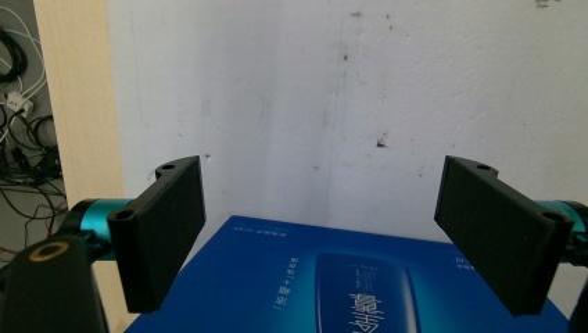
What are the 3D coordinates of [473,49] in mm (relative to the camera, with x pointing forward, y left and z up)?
(217, -132, 85)

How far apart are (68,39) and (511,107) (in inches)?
15.61

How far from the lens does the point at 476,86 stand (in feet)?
0.733

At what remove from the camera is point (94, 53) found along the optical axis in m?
0.288

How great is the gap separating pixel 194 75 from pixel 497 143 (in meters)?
0.253

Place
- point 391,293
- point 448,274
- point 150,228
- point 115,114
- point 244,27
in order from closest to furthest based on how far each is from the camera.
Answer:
point 150,228, point 391,293, point 448,274, point 244,27, point 115,114

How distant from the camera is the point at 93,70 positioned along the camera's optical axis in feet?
0.961

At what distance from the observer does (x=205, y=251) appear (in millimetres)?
222

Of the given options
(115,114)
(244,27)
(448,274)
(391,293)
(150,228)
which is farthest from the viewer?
(115,114)

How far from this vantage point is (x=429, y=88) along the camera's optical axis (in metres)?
0.229

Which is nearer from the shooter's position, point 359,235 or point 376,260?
point 376,260

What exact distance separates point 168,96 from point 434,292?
261 millimetres

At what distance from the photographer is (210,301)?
0.569ft

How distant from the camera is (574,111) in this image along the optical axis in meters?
0.216

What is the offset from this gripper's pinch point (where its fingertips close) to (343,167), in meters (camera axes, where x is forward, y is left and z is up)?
(0.144, -0.033, 0.005)

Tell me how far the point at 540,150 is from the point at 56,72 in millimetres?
444

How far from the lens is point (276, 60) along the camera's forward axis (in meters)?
0.244

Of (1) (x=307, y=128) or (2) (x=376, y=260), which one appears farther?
(1) (x=307, y=128)

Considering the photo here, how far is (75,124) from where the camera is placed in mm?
313

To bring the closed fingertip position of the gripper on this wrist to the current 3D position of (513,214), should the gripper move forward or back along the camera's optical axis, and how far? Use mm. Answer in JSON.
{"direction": "back", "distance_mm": 41}

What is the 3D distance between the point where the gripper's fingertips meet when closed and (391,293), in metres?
0.118

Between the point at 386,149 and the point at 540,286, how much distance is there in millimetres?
185

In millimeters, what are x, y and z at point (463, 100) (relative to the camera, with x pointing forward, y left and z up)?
(227, -131, 50)

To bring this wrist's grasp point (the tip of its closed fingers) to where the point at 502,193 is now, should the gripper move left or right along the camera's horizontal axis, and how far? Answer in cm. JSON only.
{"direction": "right", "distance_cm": 4.3}

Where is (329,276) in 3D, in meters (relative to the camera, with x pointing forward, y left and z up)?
(0.202, -0.025, -0.075)

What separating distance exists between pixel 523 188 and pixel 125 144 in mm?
351
